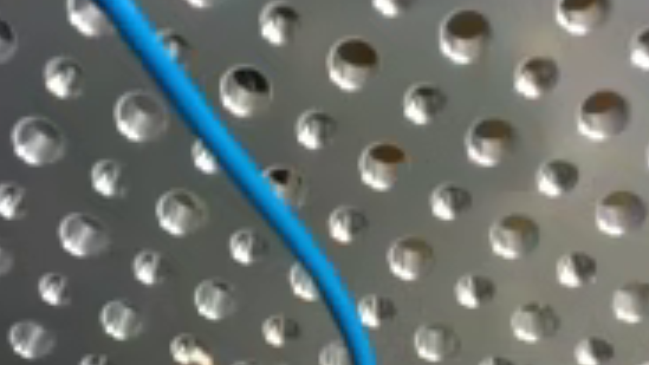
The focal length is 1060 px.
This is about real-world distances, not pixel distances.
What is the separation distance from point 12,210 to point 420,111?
0.261 feet

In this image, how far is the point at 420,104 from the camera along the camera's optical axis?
0.194 meters

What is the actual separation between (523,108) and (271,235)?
5.3cm

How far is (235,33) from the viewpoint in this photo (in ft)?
0.616

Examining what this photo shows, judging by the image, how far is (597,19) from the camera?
0.600 ft

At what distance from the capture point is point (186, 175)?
20.0cm

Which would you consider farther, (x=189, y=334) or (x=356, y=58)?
(x=189, y=334)

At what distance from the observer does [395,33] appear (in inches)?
7.29

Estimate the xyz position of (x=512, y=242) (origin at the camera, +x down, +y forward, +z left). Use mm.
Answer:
(12, 205, -37)

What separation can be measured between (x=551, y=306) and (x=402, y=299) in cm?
2.9

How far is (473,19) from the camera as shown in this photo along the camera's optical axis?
0.616 ft

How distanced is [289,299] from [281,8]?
2.26 inches

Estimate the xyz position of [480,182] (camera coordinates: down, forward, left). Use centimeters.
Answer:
(0.0, 19.6, -2.9)

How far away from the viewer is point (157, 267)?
0.213 meters

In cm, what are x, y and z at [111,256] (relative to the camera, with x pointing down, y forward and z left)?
(1.5, 20.9, 4.1)

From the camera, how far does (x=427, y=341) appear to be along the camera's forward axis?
0.705 ft

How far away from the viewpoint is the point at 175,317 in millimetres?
215

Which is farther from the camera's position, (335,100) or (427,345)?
(427,345)

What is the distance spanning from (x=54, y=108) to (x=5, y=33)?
0.016m

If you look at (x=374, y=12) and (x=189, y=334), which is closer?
(x=374, y=12)
